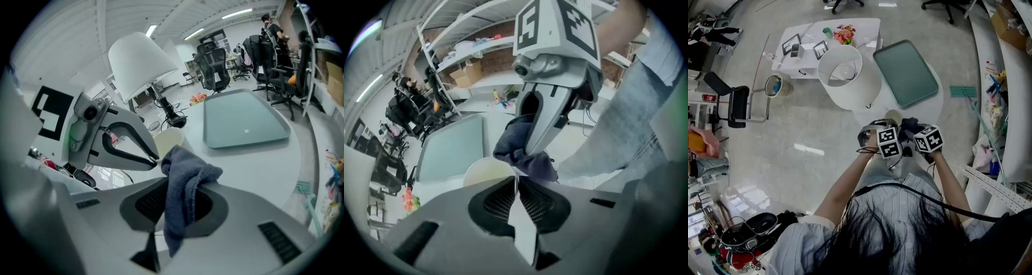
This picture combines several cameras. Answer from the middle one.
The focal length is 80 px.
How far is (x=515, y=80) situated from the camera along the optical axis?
0.76 metres

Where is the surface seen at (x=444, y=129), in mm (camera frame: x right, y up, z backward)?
(-334, 34, -306)

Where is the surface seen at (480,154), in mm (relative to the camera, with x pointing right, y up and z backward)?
(-100, -49, -215)

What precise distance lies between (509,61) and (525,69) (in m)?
1.52

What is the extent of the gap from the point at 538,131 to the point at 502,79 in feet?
3.33

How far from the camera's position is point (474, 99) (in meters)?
1.56

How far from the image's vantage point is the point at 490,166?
0.425 ft

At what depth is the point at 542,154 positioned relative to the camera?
139 mm

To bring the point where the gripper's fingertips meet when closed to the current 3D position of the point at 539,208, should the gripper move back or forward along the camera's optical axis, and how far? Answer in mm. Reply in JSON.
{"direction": "back", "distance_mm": 49}

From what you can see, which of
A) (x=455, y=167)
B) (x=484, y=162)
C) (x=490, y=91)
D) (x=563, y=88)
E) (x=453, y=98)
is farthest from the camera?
(x=453, y=98)

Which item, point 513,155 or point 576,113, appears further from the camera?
point 576,113

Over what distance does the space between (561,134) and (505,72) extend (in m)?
1.26

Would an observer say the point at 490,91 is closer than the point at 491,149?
No

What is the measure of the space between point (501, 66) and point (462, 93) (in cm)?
128.3

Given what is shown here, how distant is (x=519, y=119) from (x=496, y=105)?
50.45 inches

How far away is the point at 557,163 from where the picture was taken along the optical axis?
865mm

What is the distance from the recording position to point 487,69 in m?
1.21

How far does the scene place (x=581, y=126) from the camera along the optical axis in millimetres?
1069

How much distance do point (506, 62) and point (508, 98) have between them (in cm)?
64.1

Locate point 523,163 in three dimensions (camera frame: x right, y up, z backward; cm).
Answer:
(1.2, -4.1, -12.4)

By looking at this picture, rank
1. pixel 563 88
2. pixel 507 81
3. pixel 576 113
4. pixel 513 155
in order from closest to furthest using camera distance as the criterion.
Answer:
pixel 563 88
pixel 513 155
pixel 507 81
pixel 576 113

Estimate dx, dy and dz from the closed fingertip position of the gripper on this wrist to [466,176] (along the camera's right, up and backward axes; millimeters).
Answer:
(-92, -14, -9)

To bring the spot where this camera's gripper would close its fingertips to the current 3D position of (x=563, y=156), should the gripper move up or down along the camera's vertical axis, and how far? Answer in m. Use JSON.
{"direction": "down", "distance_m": 0.179}

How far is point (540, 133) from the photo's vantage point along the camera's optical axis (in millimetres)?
86

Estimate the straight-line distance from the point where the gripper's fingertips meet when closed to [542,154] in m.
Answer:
0.05

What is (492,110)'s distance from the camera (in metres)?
1.19

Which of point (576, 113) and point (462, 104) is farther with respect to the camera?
point (462, 104)
